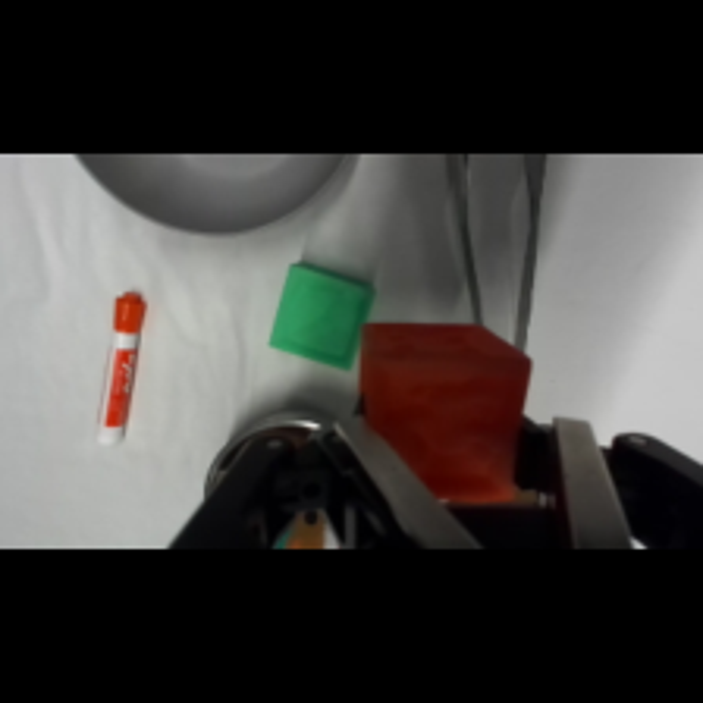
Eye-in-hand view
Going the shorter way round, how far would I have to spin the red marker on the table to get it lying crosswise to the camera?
~74°
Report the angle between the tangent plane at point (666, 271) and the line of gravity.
~90°
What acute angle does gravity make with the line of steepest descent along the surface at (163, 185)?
~27°
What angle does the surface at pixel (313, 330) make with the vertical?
~89°
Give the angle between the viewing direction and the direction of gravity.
~13°
